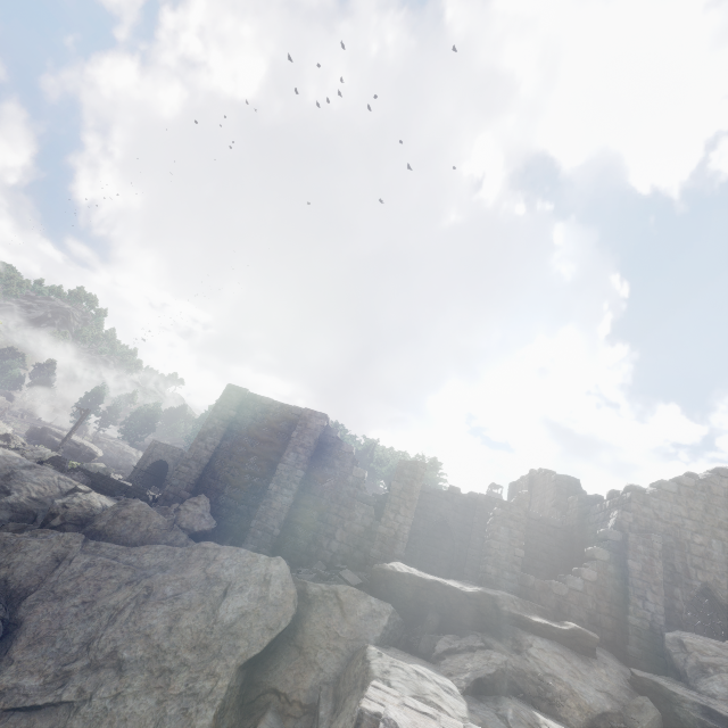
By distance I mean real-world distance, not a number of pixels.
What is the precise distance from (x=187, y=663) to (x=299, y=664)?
285 cm

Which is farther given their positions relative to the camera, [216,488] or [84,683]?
[216,488]

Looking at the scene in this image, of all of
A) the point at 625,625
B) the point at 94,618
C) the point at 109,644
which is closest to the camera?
the point at 109,644

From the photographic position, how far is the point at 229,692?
8719mm

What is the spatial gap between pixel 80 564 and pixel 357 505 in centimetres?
1021

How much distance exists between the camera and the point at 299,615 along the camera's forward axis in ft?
35.2

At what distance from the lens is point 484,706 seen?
8117mm

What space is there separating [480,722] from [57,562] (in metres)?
13.8

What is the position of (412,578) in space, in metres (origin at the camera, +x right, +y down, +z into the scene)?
(1.58, 6.99, 11.86)

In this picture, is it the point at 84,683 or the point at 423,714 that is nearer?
the point at 423,714

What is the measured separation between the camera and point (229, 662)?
30.1 ft

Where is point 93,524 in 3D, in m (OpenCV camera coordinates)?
(-10.69, 6.37, 14.40)

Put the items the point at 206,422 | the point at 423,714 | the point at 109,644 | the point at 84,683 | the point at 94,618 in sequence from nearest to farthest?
the point at 423,714, the point at 84,683, the point at 109,644, the point at 94,618, the point at 206,422

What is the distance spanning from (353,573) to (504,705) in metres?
6.56

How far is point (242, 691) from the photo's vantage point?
9.02m

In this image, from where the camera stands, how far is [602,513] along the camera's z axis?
60.2 ft

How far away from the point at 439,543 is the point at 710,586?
11326 mm

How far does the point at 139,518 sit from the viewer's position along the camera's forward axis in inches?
571

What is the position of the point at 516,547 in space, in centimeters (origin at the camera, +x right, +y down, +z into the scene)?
(638, 766, 1519)

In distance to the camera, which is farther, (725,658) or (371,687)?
(725,658)

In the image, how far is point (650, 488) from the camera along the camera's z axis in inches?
666

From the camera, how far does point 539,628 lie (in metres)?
12.0

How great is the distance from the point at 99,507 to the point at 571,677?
18216mm
